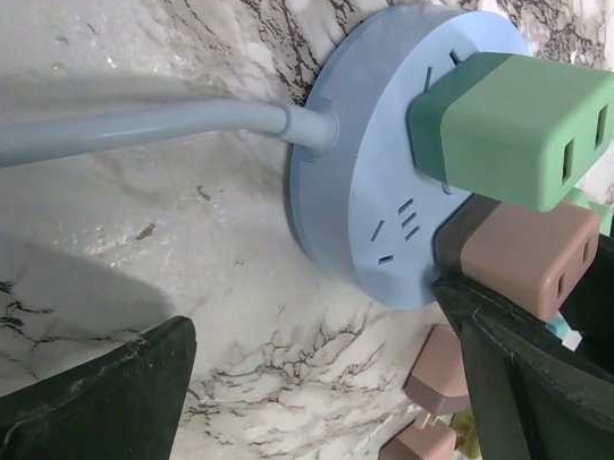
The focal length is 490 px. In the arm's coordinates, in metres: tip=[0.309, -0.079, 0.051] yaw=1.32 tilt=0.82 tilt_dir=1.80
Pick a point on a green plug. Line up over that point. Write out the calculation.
Green plug: at (511, 120)
Spot straight below the gripper: (257, 278)
Gap right in the image: about 0.041 m
Gap up in the image: about 0.060 m
Image right, in the arm's axes = (cos(yaw), sin(yaw)) = (cos(1.32), sin(1.32)) = (0.248, 0.969)
Image up, in the arm's axes = (-sin(yaw), cos(yaw)) = (-0.969, 0.248)
Move = gap right * image right + gap up * image up = 0.041 * (0.248, 0.969) + 0.060 * (-0.969, 0.248) = (-0.048, 0.055) m
Target = tip + move = (0.309, -0.079) + (-0.048, 0.055) = (0.261, -0.024) m
Length of the move = sqrt((-0.048)^2 + 0.055^2) = 0.073 m
Lined up before moving (within 0.02 m)? 0.073 >= 0.02, so no
